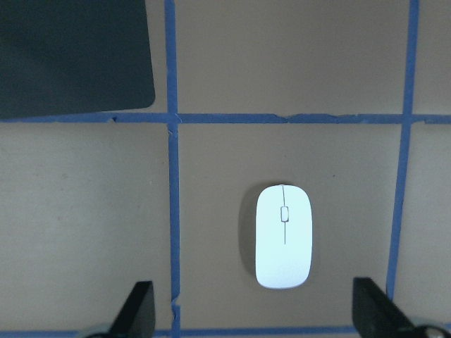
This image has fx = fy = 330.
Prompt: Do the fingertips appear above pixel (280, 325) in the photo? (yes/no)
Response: Yes.

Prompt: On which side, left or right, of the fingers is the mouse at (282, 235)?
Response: right

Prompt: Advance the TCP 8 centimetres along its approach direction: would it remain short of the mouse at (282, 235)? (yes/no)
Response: Yes.

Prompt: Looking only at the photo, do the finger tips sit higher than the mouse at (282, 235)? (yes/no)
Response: No.

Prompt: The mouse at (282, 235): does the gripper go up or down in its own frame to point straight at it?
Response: Down.

